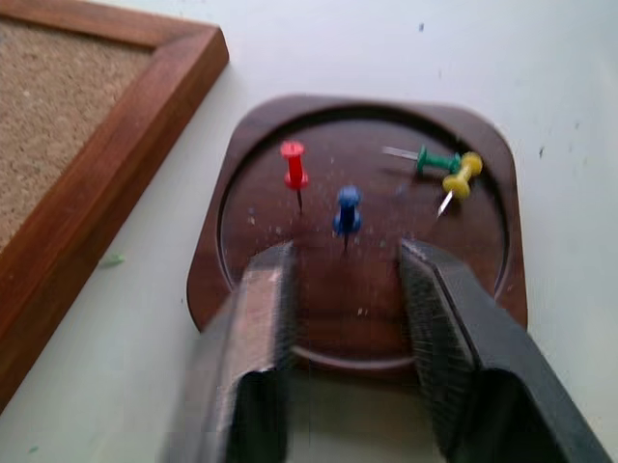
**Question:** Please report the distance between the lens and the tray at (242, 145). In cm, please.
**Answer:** 12.5

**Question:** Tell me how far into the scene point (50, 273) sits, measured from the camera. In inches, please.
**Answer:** 4.2

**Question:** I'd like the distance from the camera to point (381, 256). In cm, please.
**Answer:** 10.8

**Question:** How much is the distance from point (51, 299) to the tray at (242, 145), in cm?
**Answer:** 7.3

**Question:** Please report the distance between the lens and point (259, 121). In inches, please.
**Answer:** 5.1

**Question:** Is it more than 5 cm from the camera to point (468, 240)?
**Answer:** Yes

